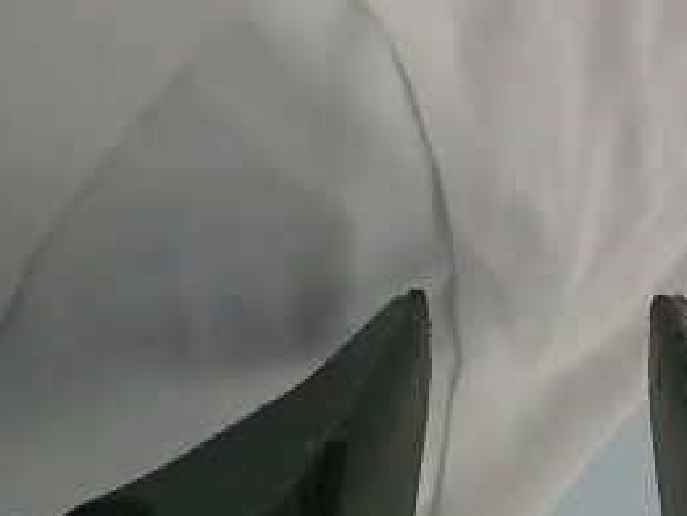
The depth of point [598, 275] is 18.1 cm.
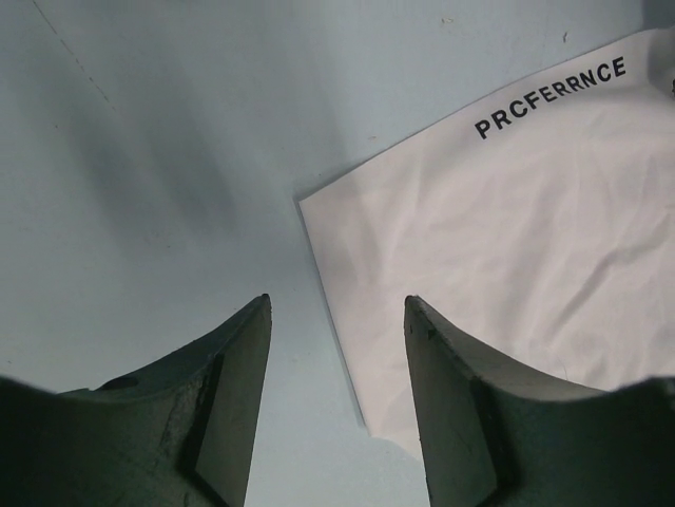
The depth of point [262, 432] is 19.7 cm.
